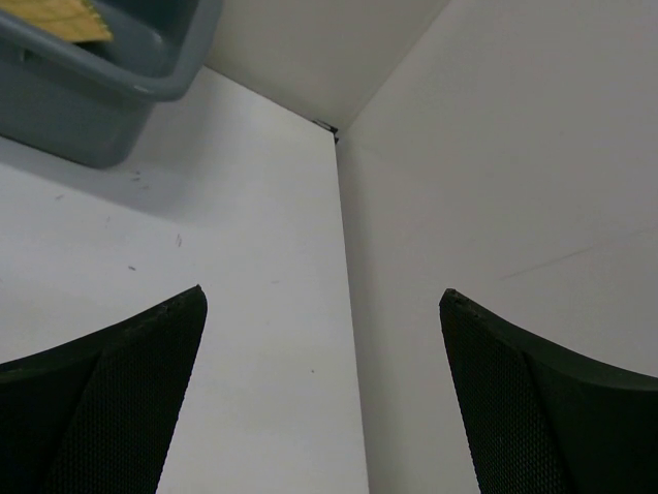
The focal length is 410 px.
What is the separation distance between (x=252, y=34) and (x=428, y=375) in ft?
1.890

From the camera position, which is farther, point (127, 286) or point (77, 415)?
point (127, 286)

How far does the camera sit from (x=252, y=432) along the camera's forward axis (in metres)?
0.373

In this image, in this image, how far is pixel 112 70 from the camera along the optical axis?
32.2 cm

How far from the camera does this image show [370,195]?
0.631 metres

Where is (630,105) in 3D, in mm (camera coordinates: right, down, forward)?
(247, -116, 323)

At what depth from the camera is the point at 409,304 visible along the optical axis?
1.571ft

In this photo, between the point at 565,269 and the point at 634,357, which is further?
the point at 565,269

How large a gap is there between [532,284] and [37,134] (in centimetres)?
48.0

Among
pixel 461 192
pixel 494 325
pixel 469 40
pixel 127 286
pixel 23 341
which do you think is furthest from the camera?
pixel 469 40

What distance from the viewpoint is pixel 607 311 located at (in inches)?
11.50

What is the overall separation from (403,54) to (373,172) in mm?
212

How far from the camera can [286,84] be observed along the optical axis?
718 mm

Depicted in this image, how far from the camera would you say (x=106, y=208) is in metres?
0.417

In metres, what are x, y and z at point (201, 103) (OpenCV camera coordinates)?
(-0.186, -0.210, 0.595)

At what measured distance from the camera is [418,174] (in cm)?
54.1

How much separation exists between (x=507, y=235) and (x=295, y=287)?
24.9 cm

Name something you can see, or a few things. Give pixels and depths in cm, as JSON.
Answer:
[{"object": "bin", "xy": [112, 92], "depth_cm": 34.5}]
